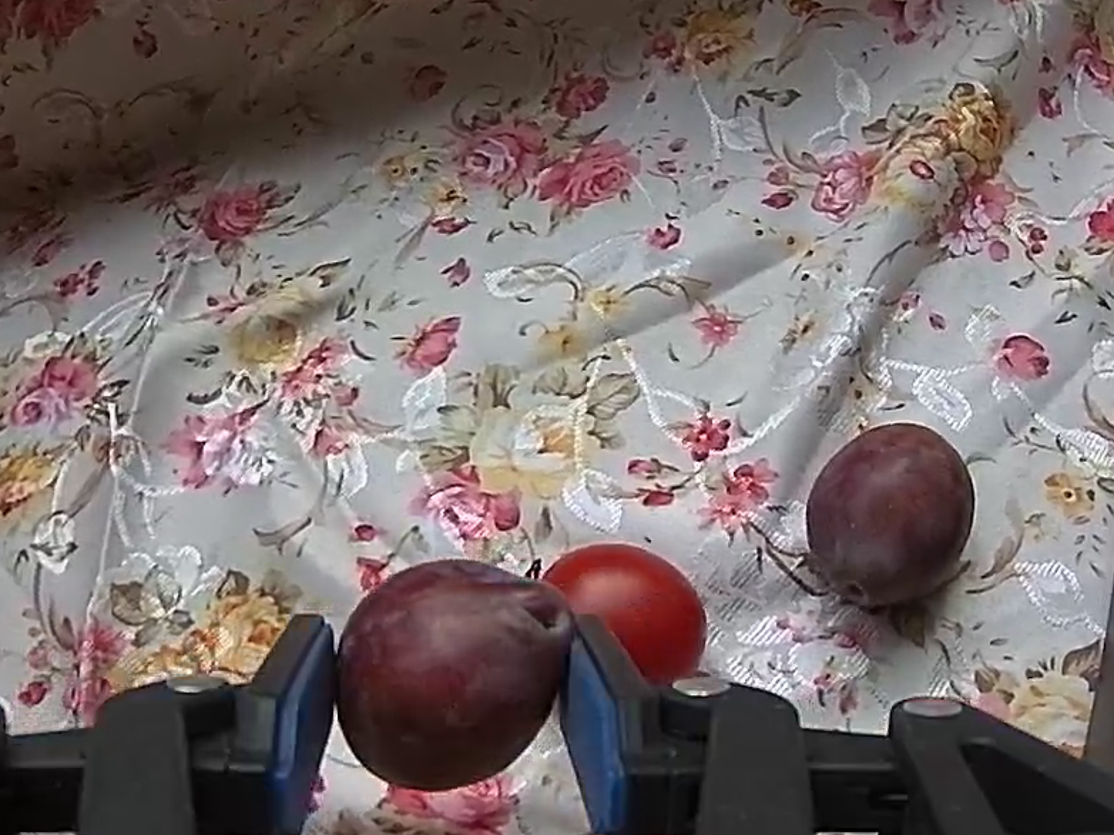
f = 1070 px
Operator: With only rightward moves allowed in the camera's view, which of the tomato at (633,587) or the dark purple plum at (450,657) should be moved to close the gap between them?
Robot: the dark purple plum
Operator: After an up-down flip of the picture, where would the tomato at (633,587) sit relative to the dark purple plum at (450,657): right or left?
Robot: right
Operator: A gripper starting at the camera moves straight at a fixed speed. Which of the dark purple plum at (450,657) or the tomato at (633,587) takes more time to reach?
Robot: the tomato
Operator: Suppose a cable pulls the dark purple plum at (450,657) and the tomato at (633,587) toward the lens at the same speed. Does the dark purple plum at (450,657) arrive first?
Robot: yes
